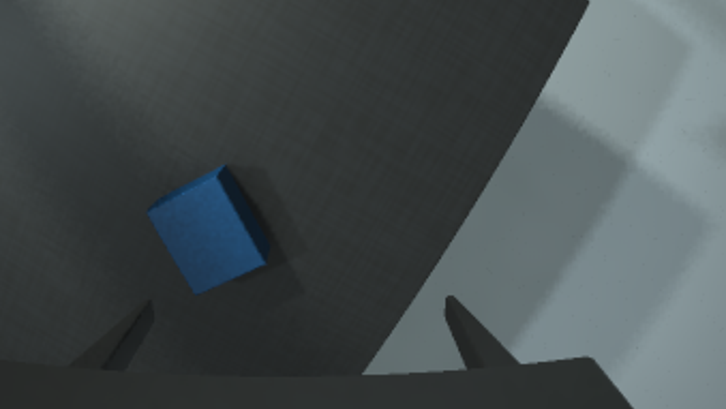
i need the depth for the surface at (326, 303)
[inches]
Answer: 18.1 in
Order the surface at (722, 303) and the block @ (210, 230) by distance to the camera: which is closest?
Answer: The block @ (210, 230)
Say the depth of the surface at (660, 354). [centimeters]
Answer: 127.1 cm
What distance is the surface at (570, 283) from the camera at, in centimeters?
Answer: 118.8 cm
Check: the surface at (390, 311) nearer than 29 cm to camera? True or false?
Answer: False
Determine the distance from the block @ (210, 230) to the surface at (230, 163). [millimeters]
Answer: 56 mm
